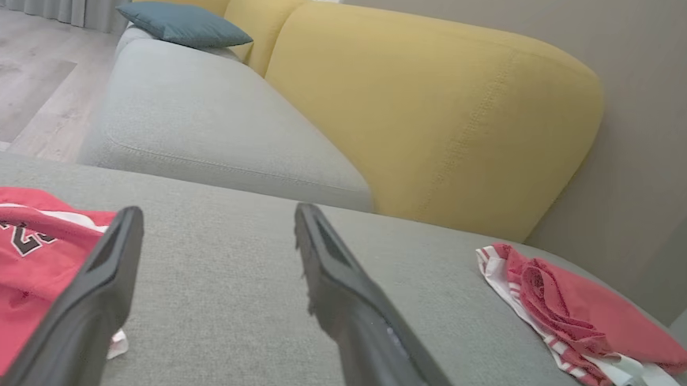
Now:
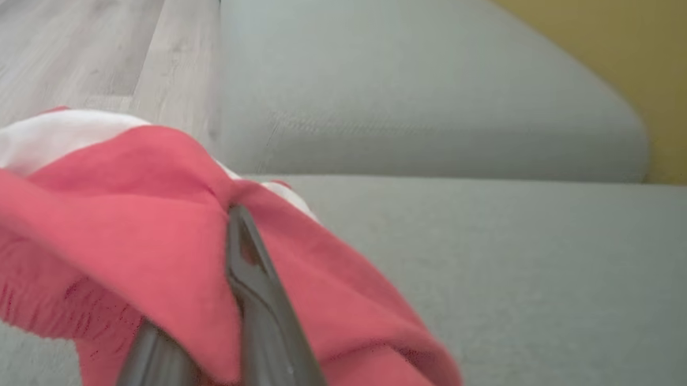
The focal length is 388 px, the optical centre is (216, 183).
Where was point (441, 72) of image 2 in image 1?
[235, 134]
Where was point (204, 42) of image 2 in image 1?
[93, 115]
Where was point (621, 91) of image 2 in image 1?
[363, 171]
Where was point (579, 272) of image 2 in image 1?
[253, 218]
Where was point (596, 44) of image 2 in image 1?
[353, 142]
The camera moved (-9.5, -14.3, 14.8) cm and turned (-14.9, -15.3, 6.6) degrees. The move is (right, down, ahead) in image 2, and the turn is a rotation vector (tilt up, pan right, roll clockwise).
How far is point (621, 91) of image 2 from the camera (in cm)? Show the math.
Match in image 1: (363, 171)
Lens distortion: too large to triangulate
Depth: about 56.1 cm
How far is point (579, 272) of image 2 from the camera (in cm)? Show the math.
Match in image 1: (253, 218)
Lens distortion: too large to triangulate
Depth: about 25.2 cm
